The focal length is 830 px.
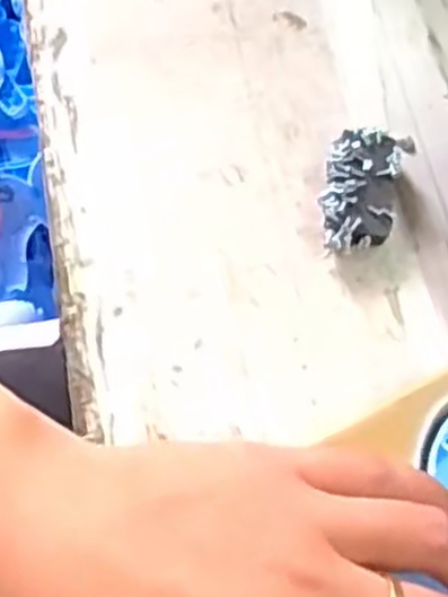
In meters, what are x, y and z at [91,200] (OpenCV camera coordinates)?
(-0.056, -0.042, 0.350)

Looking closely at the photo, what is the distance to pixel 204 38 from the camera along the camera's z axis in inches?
14.94

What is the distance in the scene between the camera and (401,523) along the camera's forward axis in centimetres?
22.3

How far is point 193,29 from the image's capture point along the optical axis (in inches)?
14.99

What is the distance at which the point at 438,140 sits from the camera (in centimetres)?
37.6

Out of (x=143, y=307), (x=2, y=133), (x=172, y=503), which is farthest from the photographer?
(x=2, y=133)

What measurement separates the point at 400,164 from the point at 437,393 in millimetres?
118

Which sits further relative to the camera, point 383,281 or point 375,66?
point 375,66

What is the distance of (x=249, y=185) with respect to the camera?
1.174 feet

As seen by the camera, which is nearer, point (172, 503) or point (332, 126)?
point (172, 503)

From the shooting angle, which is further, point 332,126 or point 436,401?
point 332,126

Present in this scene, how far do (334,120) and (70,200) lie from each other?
0.408 ft

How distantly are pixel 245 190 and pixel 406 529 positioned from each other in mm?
177

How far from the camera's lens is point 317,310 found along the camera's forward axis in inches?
13.57

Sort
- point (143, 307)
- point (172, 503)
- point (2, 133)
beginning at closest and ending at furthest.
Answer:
point (172, 503) < point (143, 307) < point (2, 133)

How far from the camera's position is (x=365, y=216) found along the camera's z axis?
34.2 cm

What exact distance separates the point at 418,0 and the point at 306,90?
0.283 feet

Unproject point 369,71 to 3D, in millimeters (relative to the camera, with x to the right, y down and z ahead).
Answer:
(70, -108, 383)

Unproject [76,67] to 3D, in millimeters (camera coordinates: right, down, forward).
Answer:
(-68, -105, 371)

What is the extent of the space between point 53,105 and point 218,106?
7.3 centimetres

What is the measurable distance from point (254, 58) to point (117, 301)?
13.6 centimetres

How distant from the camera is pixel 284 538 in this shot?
0.710ft

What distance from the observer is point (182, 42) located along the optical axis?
1.242 ft
